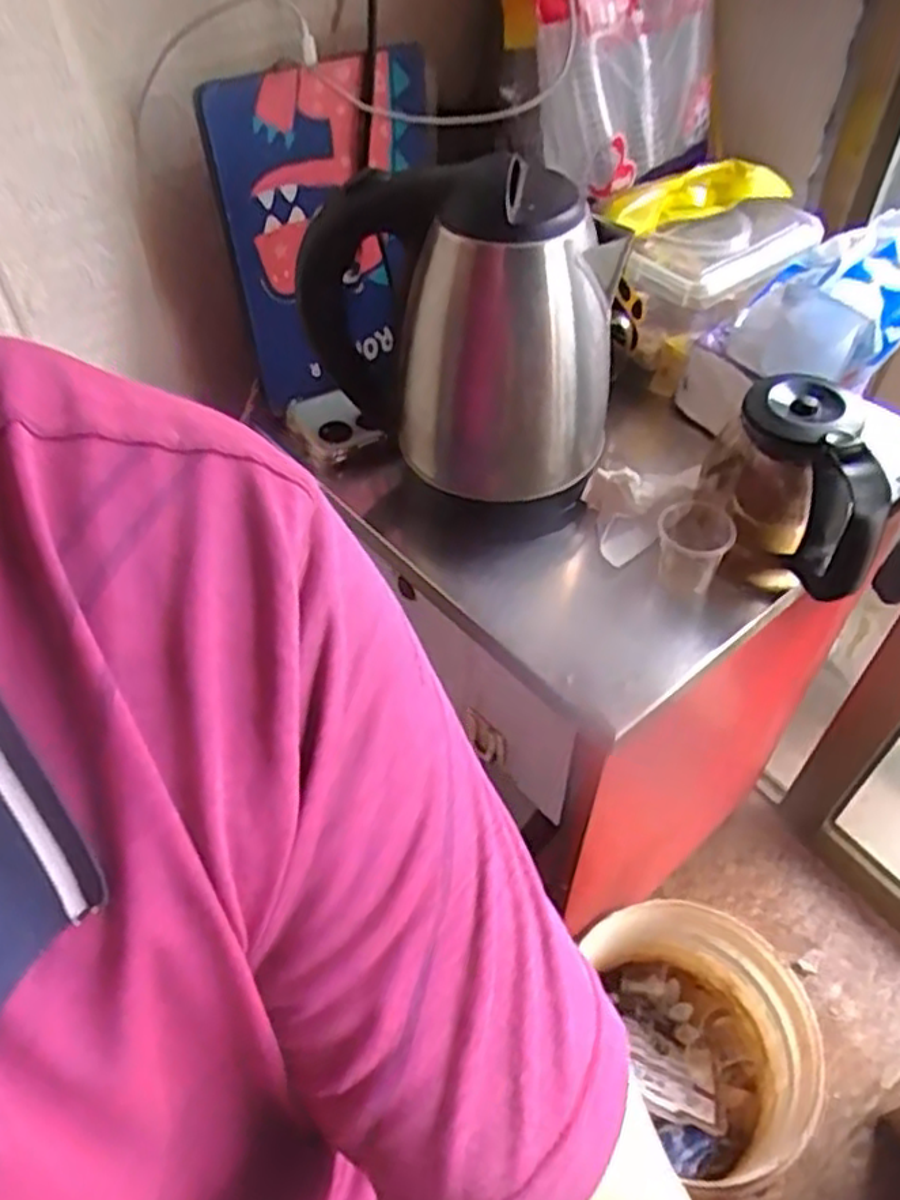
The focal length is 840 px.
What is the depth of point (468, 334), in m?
0.528
